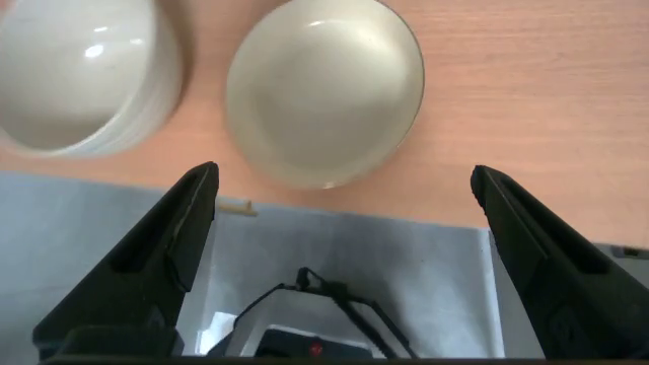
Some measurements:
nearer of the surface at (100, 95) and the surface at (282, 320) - The surface at (100, 95)
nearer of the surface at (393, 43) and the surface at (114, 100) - The surface at (393, 43)
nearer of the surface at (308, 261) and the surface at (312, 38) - The surface at (312, 38)
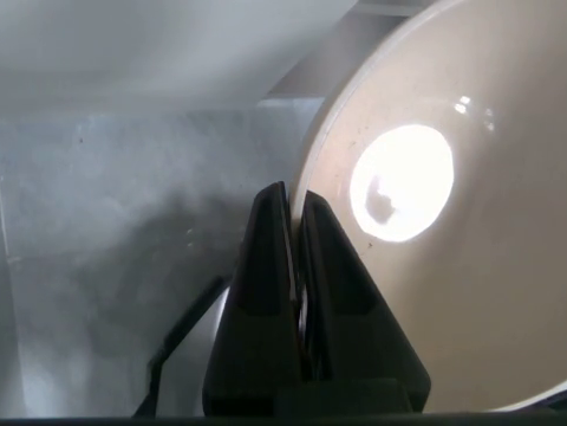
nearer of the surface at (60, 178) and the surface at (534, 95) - The surface at (534, 95)
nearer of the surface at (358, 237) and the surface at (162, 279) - The surface at (358, 237)
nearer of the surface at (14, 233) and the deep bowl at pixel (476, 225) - The deep bowl at pixel (476, 225)
